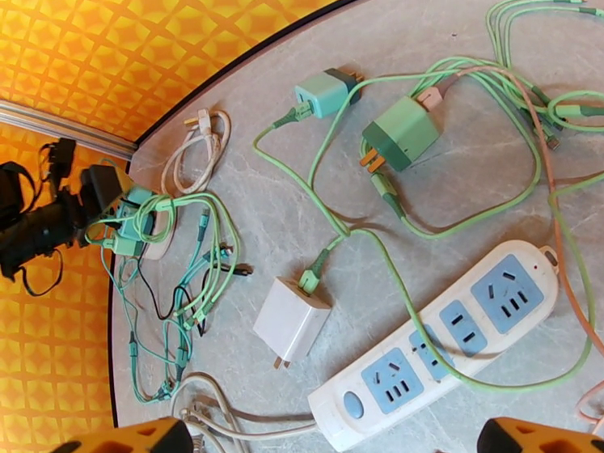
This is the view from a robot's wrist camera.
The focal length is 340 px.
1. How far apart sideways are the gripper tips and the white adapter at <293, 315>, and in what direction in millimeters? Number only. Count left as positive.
+35
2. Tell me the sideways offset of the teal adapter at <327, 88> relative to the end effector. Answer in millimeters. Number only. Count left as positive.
+10
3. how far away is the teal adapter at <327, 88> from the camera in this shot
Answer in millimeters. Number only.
267
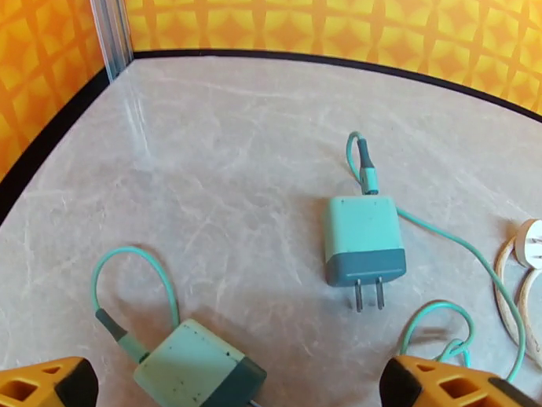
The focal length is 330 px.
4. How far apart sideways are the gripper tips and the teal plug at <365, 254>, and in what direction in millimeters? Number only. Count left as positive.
-64
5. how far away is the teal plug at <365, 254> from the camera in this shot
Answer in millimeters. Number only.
155
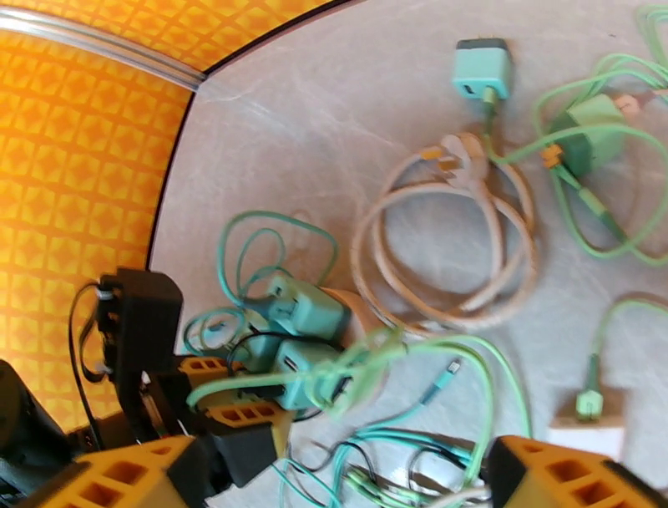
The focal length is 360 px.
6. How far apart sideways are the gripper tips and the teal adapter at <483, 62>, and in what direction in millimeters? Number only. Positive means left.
-94
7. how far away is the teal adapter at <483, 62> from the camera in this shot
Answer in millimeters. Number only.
199
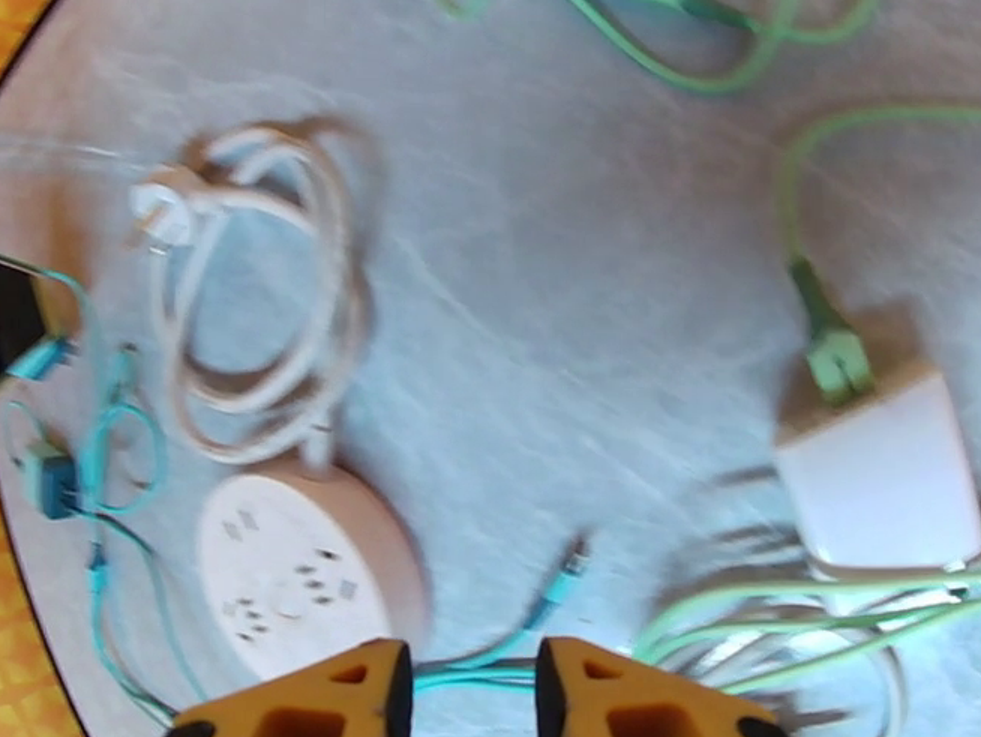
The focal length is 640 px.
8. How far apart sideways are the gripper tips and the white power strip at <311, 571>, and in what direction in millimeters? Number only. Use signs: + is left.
+60
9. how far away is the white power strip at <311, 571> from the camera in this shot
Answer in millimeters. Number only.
207
